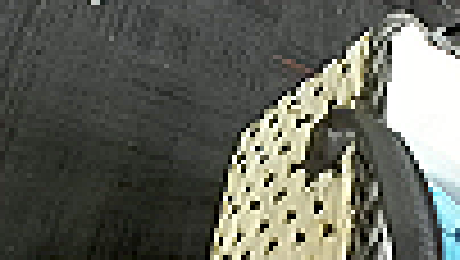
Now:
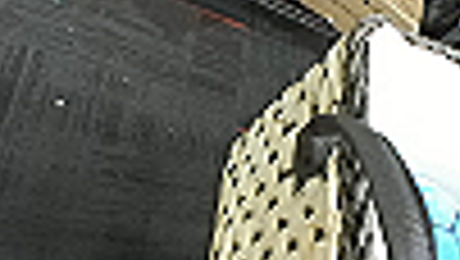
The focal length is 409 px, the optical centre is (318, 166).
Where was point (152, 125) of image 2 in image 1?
[189, 39]
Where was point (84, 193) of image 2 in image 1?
[113, 101]
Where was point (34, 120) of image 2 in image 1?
[66, 16]
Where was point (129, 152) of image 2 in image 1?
[163, 65]
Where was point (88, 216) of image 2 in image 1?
[116, 125]
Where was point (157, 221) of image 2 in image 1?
[184, 141]
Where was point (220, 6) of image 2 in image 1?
out of view
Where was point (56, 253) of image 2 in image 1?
[81, 158]
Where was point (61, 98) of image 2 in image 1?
out of view
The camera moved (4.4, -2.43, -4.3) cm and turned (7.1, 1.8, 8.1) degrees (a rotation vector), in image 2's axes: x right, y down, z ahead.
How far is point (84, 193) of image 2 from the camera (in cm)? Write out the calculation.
In image 1: (113, 101)
Lens distortion: small
Without the rotation = (113, 101) rotated by (-7.1, -1.8, -8.1) degrees = (95, 182)
Parallax in x = 95 − 84 = 11 px
Pixels from centre = 95 − 318 = -223 px
Depth = (focal length × move right − pixels from centre × move ahead) / parallax = (409 × 4.4 − (-223) × (-4.3)) / 11 = (1799.6 − 958.9) / 11 = 840.7 / 11 = 76.4 cm
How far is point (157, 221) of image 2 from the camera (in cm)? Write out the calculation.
In image 1: (184, 141)
Lens distortion: small
Without the rotation = (184, 141) rotated by (-7.1, -1.8, -8.1) degrees = (171, 212)
Parallax in x = 171 − 157 = 14 px
Pixels from centre = 171 − 318 = -147 px
Depth = (focal length × move right − pixels from centre × move ahead) / parallax = (409 × 4.4 − (-147) × (-4.3)) / 14 = (1799.6 − 632.1) / 14 = 1167.5 / 14 = 83.4 cm
